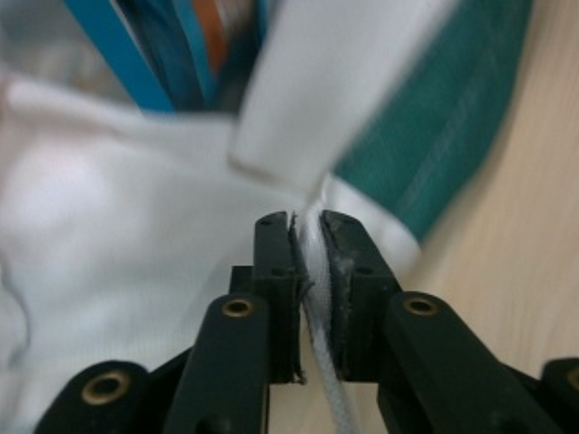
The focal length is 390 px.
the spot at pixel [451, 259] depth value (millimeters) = 145
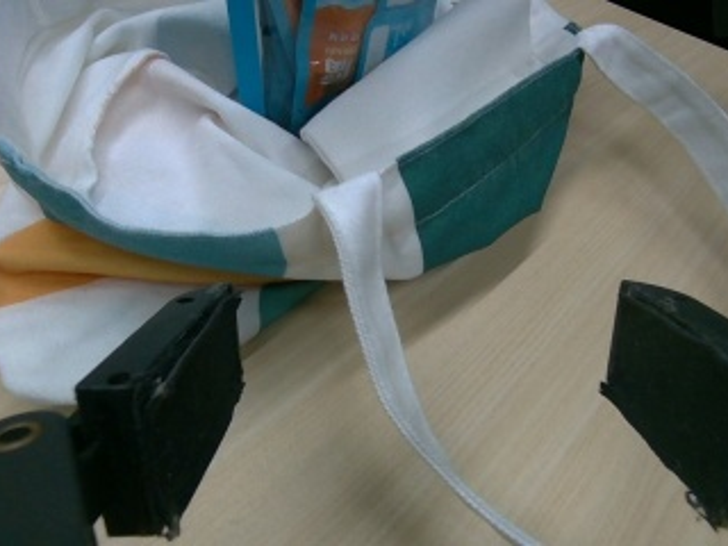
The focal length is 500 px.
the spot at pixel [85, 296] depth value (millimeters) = 188
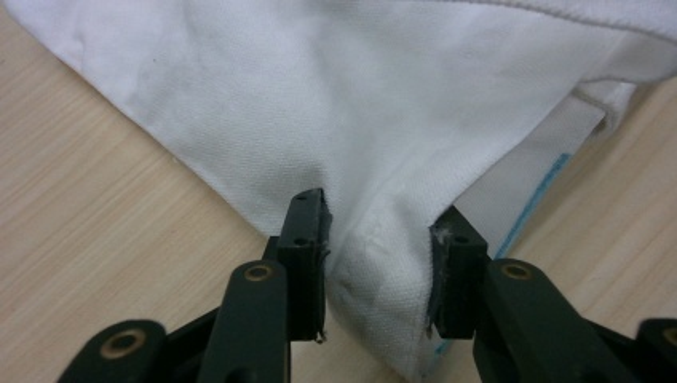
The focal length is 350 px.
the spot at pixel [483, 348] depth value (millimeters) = 74
